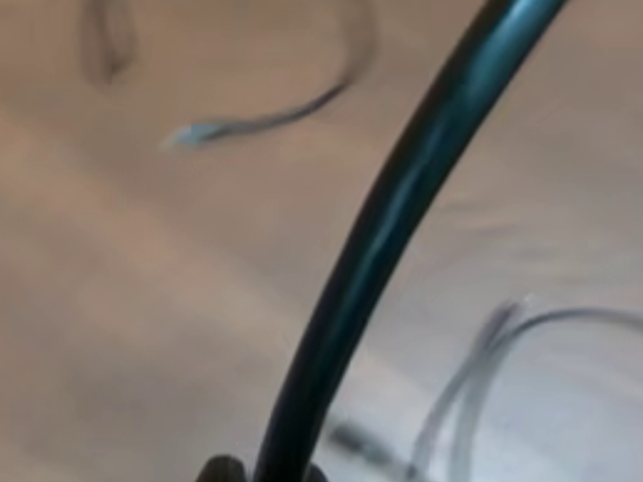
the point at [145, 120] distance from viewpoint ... 558 mm
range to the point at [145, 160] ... 548 mm
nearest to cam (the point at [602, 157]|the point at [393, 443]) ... the point at [393, 443]
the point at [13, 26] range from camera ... 572 mm
